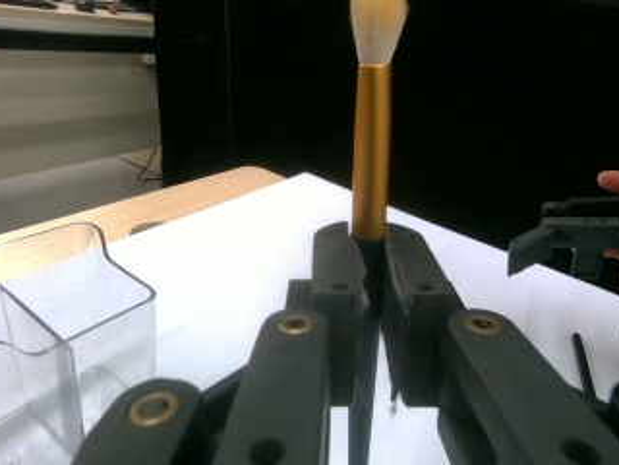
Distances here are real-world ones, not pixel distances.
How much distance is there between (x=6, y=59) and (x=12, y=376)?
144.7 centimetres

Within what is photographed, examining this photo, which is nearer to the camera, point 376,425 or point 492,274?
point 376,425

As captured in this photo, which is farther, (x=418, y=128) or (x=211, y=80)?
(x=211, y=80)

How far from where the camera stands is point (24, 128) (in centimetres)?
136.4

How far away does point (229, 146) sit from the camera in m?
1.53

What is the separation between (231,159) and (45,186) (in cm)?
79.6

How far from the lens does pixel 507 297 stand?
40.8cm

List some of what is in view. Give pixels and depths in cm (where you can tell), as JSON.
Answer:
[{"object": "organizer", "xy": [33, 340], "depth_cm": 19.1}, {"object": "brush", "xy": [370, 163]}]

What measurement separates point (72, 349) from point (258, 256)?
23.8 cm

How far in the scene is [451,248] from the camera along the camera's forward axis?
48.1cm

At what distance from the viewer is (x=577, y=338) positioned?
36.0 centimetres

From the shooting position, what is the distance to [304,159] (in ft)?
4.41

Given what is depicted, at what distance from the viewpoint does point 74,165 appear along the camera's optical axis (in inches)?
74.03

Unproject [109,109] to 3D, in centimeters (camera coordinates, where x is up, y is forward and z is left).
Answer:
(45.8, 158.6, 74.3)

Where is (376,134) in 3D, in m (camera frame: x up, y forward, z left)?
(0.021, 0.090, -0.014)

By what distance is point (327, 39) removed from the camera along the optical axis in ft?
3.82

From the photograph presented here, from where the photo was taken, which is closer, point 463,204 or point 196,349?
point 196,349

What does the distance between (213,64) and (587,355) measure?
1.30 metres
